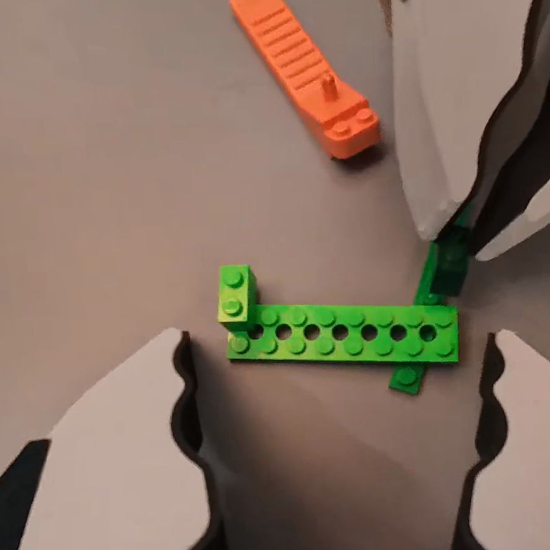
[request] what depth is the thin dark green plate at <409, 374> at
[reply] about 13.1 centimetres
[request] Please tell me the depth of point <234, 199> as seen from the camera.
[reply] about 16.3 centimetres
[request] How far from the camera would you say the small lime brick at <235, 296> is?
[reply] about 13.7 centimetres
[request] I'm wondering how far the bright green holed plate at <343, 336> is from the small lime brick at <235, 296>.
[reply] about 3.2 centimetres
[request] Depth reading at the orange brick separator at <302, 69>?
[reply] about 16.9 centimetres
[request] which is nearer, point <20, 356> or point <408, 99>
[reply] point <408, 99>
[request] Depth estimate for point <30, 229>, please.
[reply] about 16.7 centimetres
